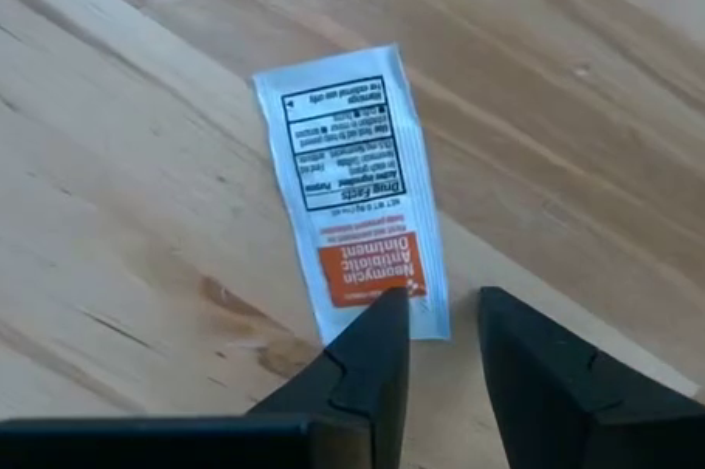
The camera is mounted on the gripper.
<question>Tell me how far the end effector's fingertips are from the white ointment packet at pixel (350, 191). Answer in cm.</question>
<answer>Distance from the claw tips to the white ointment packet at pixel (350, 191) is estimated at 3.4 centimeters.</answer>
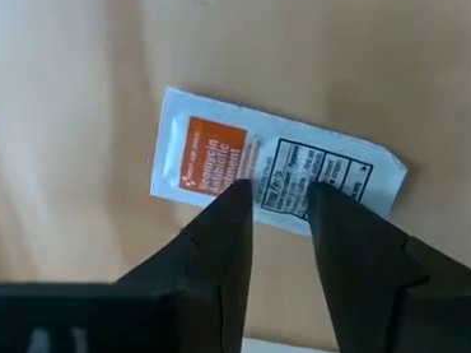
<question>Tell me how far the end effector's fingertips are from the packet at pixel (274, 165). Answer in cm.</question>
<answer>Distance from the claw tips to the packet at pixel (274, 165) is estimated at 1.5 centimeters.</answer>
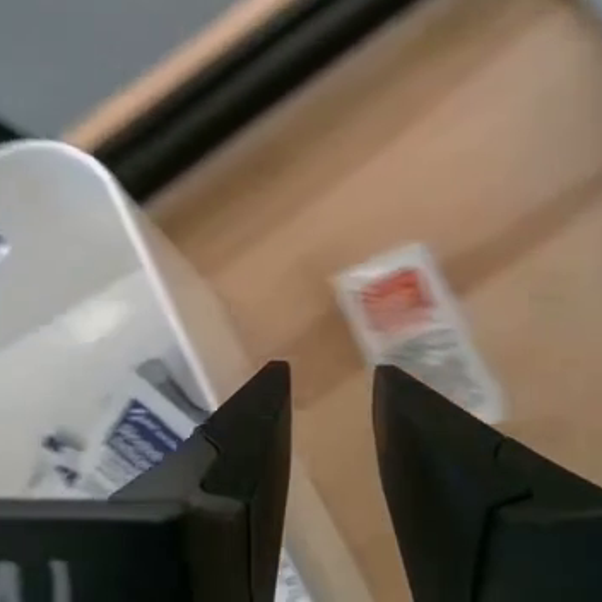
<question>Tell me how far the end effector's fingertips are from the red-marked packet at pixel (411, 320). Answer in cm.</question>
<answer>Distance from the claw tips to the red-marked packet at pixel (411, 320) is estimated at 7.6 centimeters.</answer>
